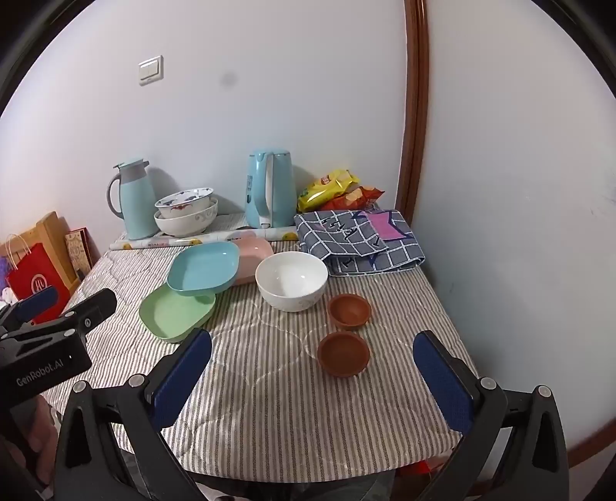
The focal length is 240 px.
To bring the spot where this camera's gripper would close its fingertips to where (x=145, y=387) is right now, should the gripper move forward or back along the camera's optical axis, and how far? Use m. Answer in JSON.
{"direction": "back", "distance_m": 0.073}

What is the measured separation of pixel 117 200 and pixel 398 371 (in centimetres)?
97.1

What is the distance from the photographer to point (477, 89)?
0.315 m

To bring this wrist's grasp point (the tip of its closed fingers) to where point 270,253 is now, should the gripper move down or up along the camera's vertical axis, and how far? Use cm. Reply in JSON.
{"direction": "up", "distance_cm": 5.6}

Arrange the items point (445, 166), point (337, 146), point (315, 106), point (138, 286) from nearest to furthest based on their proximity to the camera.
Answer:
point (138, 286) < point (445, 166) < point (315, 106) < point (337, 146)

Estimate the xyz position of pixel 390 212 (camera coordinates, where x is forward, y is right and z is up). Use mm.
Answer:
(575, 199, 126)

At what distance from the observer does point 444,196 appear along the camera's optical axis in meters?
0.549

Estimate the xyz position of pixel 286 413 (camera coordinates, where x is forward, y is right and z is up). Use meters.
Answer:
(0.257, -0.033, -0.192)

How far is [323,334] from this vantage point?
0.363 m

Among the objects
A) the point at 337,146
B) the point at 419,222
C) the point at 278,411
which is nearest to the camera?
the point at 278,411

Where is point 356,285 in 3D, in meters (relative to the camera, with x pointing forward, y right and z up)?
(0.455, 0.085, -0.045)

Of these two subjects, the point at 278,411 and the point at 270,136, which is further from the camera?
the point at 270,136

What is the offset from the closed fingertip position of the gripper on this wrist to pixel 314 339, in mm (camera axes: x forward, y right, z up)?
(226, 1, -83)

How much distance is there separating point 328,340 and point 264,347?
0.329ft

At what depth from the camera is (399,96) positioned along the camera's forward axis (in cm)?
56.1

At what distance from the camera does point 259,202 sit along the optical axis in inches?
20.12

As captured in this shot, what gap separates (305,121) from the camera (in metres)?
0.596

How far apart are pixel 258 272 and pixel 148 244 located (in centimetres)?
39.7

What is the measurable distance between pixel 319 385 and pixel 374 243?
1.090ft

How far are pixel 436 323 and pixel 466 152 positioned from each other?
15.34 inches

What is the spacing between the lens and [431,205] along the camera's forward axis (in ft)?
2.023

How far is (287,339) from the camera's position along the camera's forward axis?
354 mm

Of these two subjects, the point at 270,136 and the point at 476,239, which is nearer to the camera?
the point at 476,239

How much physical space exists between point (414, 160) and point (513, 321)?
54.0 centimetres

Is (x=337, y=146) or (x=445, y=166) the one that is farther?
(x=337, y=146)

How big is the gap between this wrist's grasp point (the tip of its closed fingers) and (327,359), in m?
0.203

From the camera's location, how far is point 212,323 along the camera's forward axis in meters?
0.370
